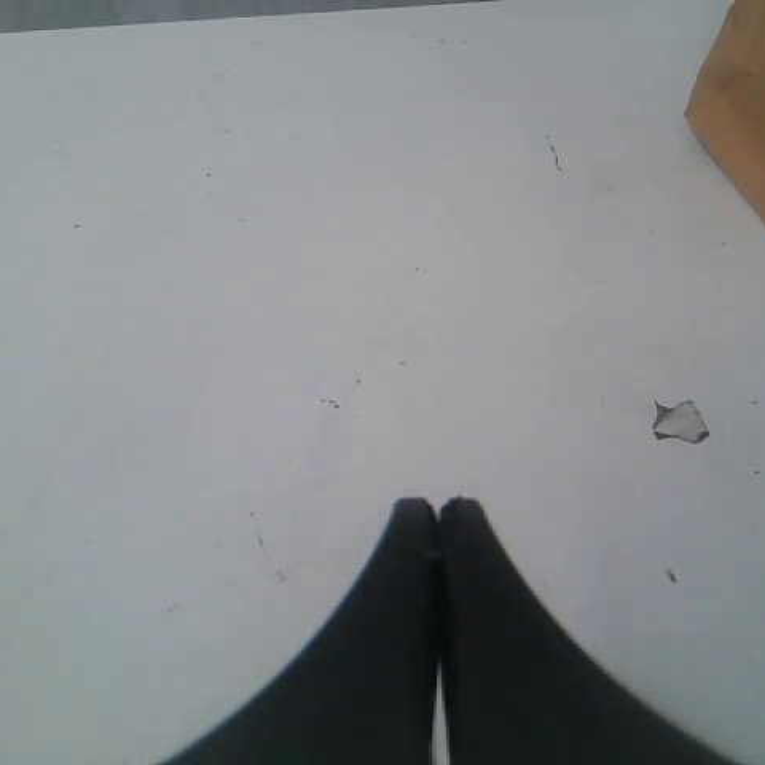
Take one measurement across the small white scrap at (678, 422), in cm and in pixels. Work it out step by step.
True size ≈ 1.8 cm
Edge pixels: (654, 422), (703, 422)
Size in pixels = 703 − 654 = 49 px
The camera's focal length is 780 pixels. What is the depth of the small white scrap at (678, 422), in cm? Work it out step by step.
Distance = focal length × true size ÷ size in pixels = 780 × 1.8 ÷ 49 = 28.7 cm
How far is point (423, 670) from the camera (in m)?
0.08
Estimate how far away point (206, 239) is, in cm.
39.8
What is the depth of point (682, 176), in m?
0.42
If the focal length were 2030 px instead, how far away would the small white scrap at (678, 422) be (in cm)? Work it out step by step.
Distance = focal length × true size ÷ size in pixels = 2030 × 1.8 ÷ 49 = 74.6 cm
